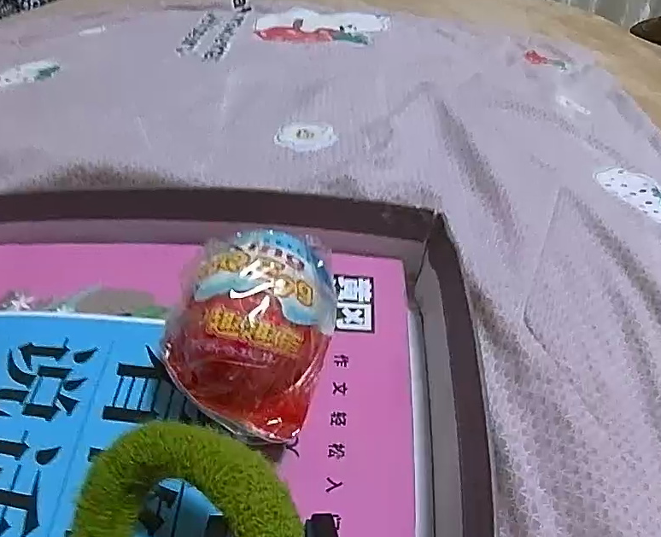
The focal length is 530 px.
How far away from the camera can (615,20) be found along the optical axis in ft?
6.876

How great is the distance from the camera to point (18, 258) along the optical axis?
23.1 cm

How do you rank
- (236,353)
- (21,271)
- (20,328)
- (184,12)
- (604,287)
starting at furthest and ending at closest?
(184,12) → (604,287) → (21,271) → (20,328) → (236,353)

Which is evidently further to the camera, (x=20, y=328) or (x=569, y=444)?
(x=20, y=328)

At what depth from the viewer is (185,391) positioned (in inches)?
6.08

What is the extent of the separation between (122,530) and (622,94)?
24.44 inches

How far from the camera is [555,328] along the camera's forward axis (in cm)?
21.8

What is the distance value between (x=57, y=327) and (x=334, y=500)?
0.135m

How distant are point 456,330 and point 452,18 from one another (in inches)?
26.14

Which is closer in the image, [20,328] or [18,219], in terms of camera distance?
[20,328]

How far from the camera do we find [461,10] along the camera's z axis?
776 millimetres

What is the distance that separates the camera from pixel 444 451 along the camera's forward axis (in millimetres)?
163

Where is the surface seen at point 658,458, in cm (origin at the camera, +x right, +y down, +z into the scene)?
(13.5, 6.7, 17.2)

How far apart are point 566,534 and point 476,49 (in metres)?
0.515

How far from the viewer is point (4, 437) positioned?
0.158m

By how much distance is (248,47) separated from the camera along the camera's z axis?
18.31 inches

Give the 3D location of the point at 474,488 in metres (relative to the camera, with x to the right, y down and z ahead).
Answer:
(0.044, 0.063, 0.141)

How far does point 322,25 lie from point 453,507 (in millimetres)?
532

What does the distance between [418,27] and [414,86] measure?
23.9 cm

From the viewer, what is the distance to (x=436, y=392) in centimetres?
18.2

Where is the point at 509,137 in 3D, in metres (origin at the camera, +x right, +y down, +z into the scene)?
(0.124, -0.096, 0.346)

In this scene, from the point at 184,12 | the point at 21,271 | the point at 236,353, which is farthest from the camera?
the point at 184,12

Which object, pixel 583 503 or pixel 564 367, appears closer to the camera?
pixel 583 503
